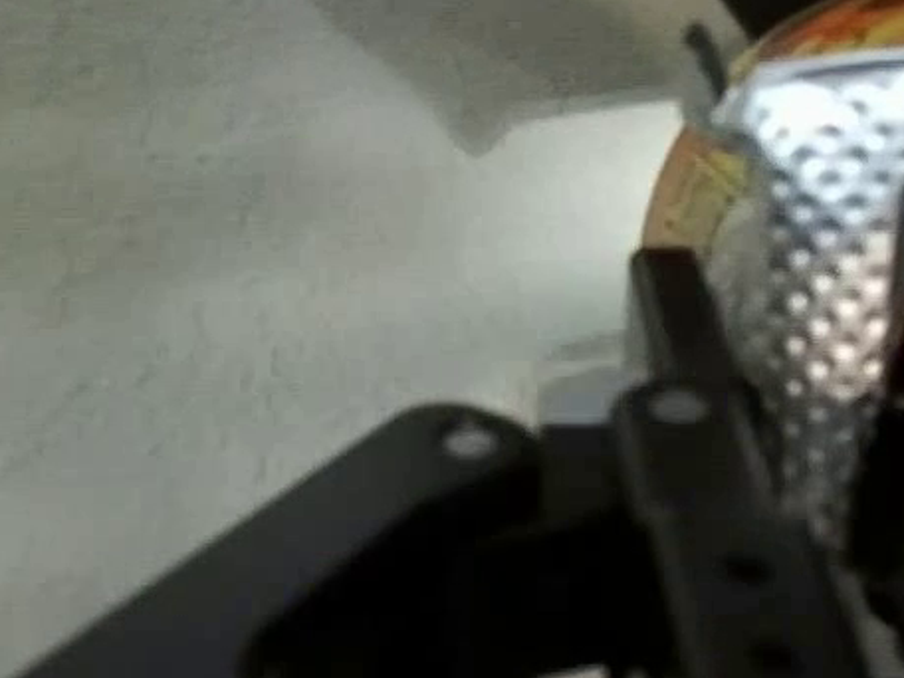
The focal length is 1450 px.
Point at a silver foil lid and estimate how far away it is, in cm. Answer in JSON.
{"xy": [847, 129], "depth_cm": 14.4}
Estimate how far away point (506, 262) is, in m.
0.362
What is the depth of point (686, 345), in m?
0.142
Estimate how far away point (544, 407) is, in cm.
32.9
